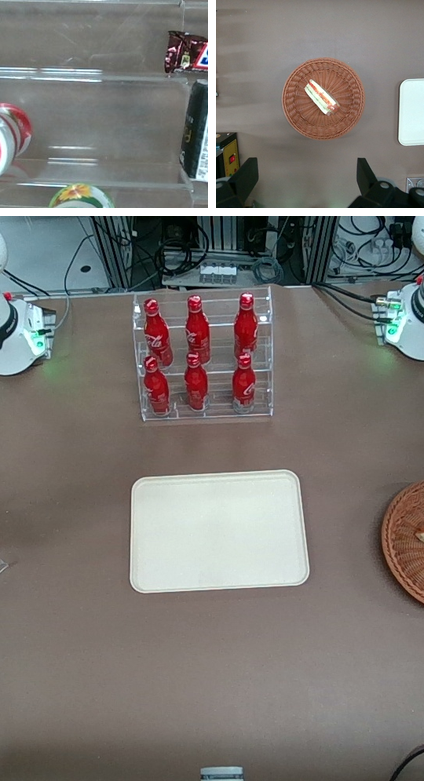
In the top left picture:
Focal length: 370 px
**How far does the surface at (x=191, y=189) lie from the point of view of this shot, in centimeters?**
Roughly 28.1 cm from the viewpoint.

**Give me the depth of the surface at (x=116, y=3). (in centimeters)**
Roughly 41.4 cm from the viewpoint.

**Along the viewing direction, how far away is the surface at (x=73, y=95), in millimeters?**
It's about 423 mm away.

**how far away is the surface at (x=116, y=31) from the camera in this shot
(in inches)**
About 16.4 in.

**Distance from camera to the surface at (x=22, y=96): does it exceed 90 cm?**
No.

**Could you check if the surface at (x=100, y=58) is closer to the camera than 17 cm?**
No.

